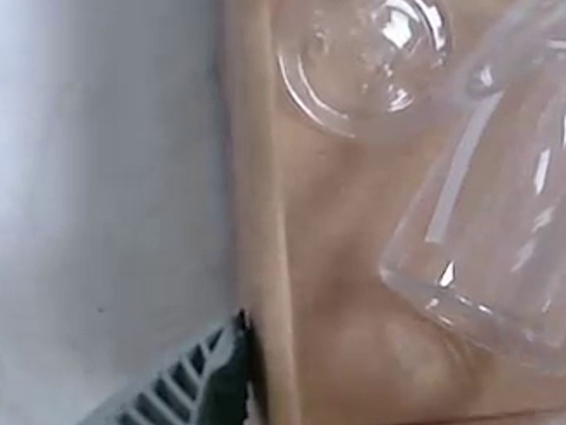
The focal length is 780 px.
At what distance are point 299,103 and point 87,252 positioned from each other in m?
0.055

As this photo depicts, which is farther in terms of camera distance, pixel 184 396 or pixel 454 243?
pixel 454 243

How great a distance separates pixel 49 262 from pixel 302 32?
0.072m

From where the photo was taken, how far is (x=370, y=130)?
0.174 metres

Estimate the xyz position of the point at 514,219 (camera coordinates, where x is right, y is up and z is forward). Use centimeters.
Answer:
(5.1, -0.2, 17.1)

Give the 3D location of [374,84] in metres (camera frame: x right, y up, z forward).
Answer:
(0.020, 0.029, 0.174)

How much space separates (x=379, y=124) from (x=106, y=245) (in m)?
0.065

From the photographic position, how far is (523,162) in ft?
0.579

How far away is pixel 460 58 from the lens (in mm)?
178

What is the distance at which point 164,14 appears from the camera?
17.0cm

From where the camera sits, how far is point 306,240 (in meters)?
0.169

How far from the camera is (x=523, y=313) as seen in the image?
0.535 feet

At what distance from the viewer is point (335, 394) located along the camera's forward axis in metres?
0.163

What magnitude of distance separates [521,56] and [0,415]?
13.6cm

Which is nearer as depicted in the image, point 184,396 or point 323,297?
point 184,396

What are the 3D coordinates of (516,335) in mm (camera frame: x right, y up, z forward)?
(49, -26, 163)

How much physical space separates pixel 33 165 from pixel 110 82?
0.023 metres

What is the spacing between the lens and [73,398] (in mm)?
156

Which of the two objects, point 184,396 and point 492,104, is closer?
point 184,396

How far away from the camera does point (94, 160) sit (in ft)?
0.536
